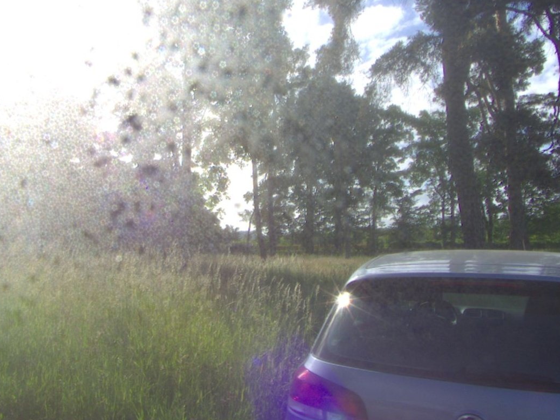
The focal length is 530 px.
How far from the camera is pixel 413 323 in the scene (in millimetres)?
2603

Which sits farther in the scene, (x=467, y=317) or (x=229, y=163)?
(x=229, y=163)

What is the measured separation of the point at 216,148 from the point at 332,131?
1188 cm

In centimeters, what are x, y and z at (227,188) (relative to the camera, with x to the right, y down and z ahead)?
(-224, -88, 2198)

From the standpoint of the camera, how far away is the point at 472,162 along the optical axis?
12.2 m

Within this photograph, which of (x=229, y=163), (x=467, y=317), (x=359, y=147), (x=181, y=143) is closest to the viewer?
(x=467, y=317)

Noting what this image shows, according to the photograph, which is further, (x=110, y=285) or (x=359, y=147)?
(x=359, y=147)

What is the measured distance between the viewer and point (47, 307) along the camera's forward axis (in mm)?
5134

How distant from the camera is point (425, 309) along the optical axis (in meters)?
2.44

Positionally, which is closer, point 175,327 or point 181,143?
point 175,327

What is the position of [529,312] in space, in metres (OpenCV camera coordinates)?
(0.94, 0.39, 2.20)

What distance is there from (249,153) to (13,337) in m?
16.3

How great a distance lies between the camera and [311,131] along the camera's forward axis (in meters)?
8.81

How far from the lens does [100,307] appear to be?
18.2 feet

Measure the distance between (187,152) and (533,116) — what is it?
12959mm

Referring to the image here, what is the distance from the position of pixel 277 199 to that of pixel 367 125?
4517 cm

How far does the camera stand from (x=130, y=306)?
515 centimetres

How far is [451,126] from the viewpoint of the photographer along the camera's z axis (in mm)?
12272

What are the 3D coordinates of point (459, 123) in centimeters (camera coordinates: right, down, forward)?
(371, -173, 1218)

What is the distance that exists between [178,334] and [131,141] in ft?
52.3

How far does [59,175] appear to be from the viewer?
2286 cm

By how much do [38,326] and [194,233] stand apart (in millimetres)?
16540

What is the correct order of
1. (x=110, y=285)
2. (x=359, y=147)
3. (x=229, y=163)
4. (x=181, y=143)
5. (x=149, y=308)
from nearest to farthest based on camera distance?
(x=149, y=308)
(x=110, y=285)
(x=229, y=163)
(x=181, y=143)
(x=359, y=147)
